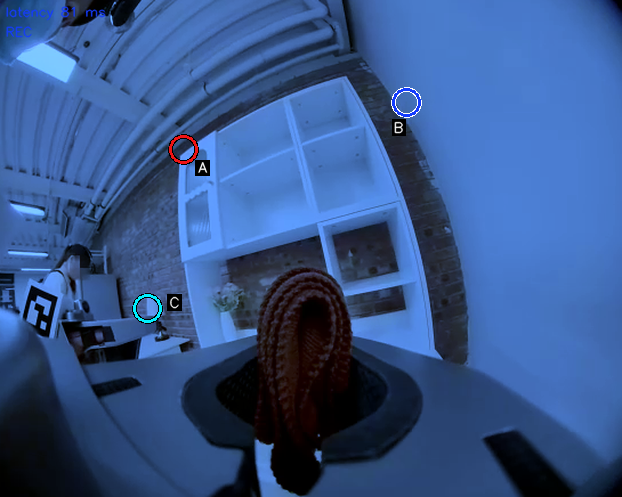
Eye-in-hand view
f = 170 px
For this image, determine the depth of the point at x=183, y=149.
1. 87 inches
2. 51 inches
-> 2.
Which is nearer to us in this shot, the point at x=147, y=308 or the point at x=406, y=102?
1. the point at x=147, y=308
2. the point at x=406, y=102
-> 2.
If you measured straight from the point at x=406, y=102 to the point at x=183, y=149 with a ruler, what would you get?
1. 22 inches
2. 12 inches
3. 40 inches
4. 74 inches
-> 4.
